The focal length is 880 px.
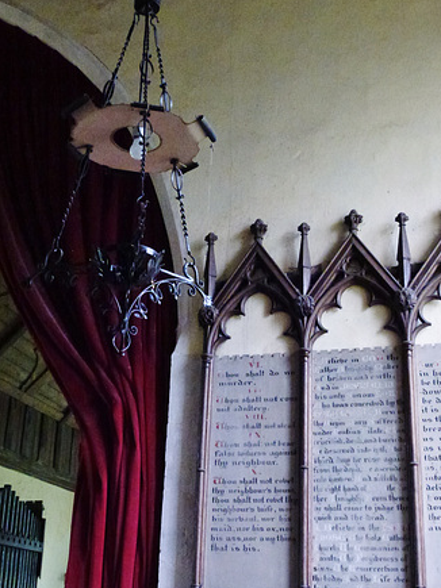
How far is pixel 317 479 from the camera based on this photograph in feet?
9.97

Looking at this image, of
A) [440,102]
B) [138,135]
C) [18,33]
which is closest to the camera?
[138,135]

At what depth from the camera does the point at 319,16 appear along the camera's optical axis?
3707 millimetres

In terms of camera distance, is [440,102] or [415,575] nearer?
[415,575]

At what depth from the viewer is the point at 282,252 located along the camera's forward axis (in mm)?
3401

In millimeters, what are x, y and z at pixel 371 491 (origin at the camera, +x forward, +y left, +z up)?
(2970, -514, -673)

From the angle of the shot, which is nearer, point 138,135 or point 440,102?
point 138,135

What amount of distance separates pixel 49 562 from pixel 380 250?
22.8 feet

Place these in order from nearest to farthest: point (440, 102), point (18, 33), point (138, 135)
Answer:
point (138, 135) → point (440, 102) → point (18, 33)

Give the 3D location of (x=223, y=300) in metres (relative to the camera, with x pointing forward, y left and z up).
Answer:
(3.36, -0.01, -0.03)

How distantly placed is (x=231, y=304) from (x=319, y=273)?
1.16 feet

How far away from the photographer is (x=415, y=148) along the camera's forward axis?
338cm

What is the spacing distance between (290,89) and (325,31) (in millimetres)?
300

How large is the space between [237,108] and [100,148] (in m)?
0.99

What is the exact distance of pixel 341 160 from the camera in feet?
11.3

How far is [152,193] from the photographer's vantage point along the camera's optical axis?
3.87 metres

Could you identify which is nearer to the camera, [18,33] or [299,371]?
[299,371]

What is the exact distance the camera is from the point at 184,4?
3882 millimetres

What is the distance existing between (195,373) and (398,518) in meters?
0.93

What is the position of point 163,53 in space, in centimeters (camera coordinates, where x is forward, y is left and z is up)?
(383, 25, 104)

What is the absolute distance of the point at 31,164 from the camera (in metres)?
3.93

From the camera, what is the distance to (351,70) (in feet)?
11.7

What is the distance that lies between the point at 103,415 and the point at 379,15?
1983mm
